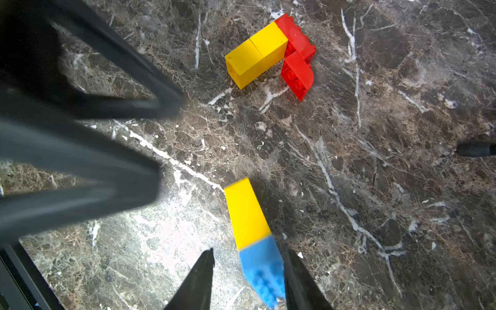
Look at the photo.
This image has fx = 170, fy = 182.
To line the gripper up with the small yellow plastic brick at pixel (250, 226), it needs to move four millimetres right.
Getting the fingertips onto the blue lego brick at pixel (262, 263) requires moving twelve millimetres right, thirty-five millimetres down and twenty-two millimetres forward.
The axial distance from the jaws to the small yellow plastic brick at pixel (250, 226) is fifty-two millimetres.
